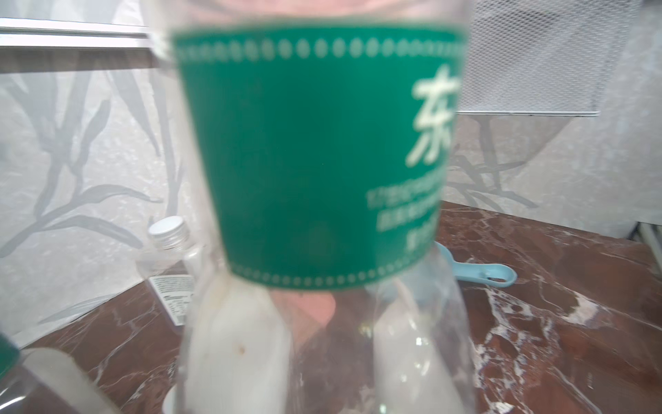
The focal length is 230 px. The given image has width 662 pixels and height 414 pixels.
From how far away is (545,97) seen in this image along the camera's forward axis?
16.47 inches

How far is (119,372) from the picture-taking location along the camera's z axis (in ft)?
0.997

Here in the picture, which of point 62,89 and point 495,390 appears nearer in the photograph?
point 495,390

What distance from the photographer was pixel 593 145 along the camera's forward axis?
44.8cm

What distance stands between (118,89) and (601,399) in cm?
76.5

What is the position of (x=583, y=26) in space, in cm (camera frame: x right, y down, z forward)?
(40.7, -27.1, 37.1)

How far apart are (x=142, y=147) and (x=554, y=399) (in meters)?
0.693

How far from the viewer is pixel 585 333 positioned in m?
0.284

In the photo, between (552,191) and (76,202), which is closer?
(76,202)

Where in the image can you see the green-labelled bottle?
[314, 154]

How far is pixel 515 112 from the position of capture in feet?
1.375

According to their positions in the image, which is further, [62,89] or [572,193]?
[572,193]

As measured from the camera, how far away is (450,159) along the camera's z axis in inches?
24.61

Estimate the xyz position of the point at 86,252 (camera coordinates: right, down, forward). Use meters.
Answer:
(-0.439, 0.077, 0.416)

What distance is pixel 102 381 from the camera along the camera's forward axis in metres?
0.297

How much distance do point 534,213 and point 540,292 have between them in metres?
0.290

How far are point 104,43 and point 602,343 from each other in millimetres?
777

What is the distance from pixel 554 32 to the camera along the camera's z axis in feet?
1.289
